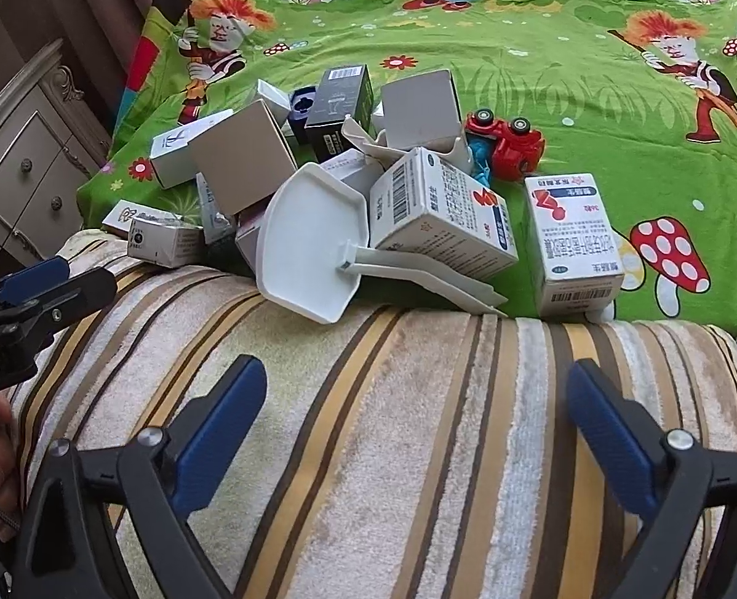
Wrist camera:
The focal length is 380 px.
**Is it the case that point (645,108) is closer to the camera than point (169,339)?**
No

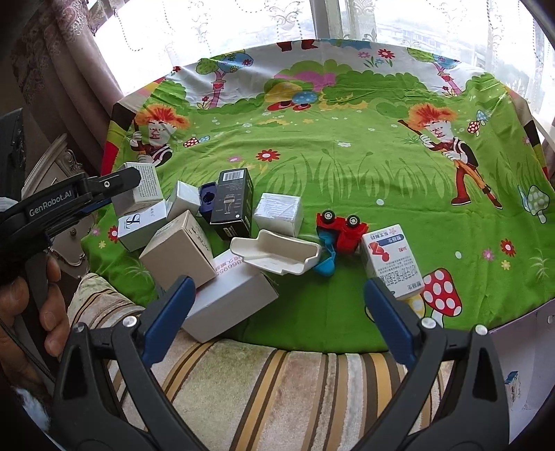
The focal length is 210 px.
**Is it the case that point (183,180) is closer to the camera than point (380,198)?**
No

